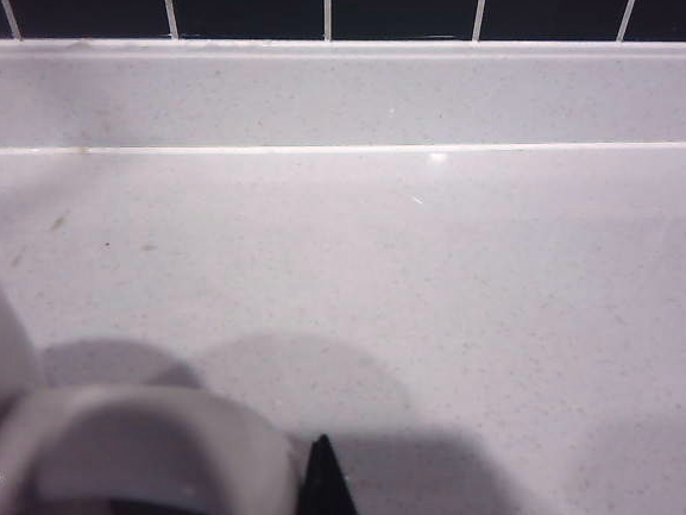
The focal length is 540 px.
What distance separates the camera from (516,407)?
177 mm

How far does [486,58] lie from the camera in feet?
0.902

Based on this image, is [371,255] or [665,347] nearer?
[665,347]

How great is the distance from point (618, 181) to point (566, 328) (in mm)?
122

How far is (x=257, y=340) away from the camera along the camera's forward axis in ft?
0.644

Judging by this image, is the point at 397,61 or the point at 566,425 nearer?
the point at 566,425

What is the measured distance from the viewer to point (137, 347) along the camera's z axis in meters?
0.192

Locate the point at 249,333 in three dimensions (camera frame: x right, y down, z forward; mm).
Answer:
(-34, 28, 199)

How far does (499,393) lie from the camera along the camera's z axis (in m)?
0.181

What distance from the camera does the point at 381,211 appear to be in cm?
26.0

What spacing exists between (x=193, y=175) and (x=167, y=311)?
97 millimetres

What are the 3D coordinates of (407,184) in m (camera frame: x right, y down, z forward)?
(0.033, -0.038, 0.278)

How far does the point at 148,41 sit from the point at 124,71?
20 millimetres

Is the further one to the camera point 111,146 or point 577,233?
point 111,146

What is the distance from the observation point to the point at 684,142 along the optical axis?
1.023ft

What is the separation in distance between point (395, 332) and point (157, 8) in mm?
194

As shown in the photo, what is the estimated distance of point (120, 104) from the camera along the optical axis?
0.914 ft

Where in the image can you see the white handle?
(138, 447)
